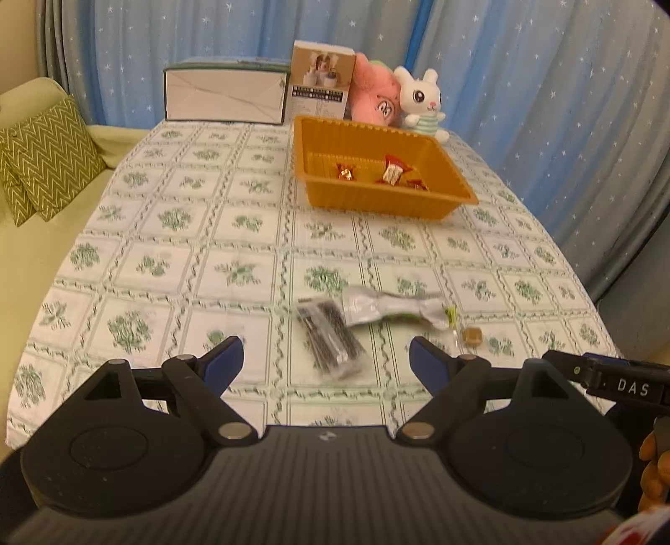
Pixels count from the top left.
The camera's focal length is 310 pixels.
Operator: What depth does the camera see pixel (510, 124) at? (in cm) Number only.
Robot: 82.7
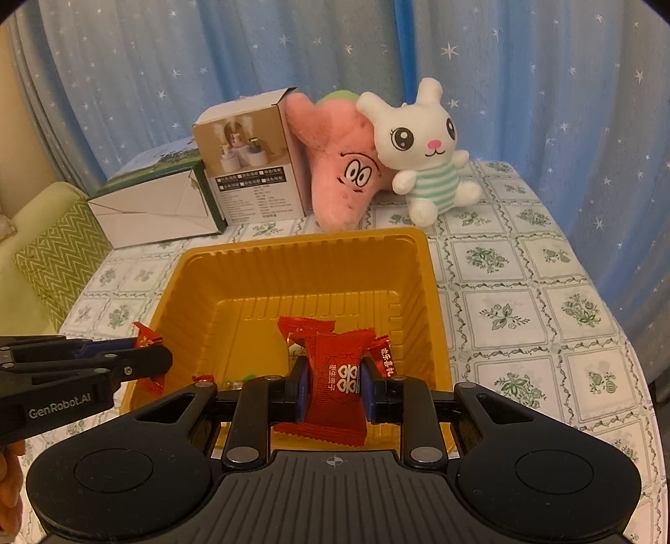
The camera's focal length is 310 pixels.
Operator: What depth does the camera see pixel (526, 276) at? (in cm) Number only.
Robot: 32.0
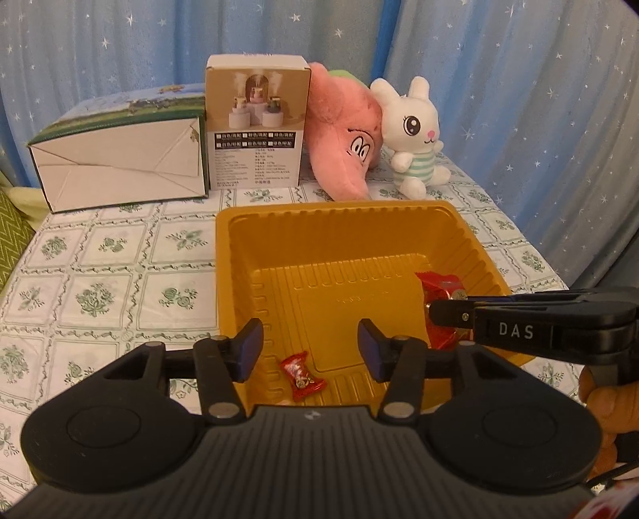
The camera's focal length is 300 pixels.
Operator: What depth does the camera see pixel (343, 229) at? (in cm) Number only.
Robot: 31.4
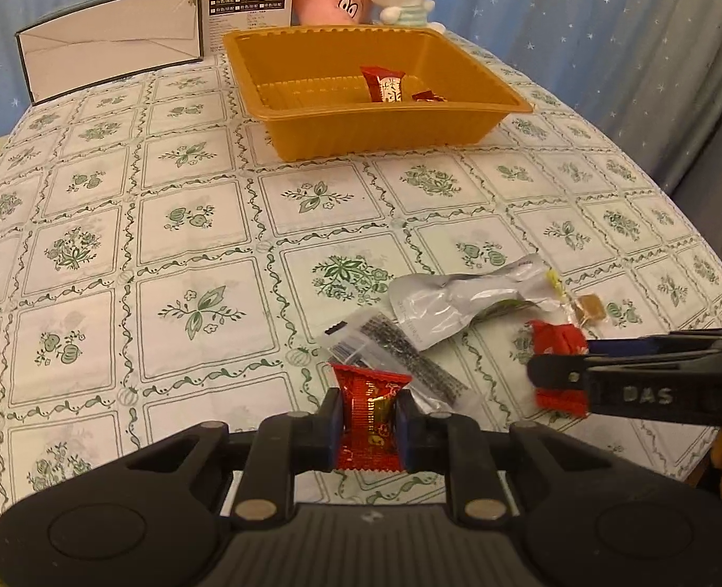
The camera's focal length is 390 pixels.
Operator: What depth does the camera see pixel (310, 397) at? (in cm) Number only.
Robot: 20.5
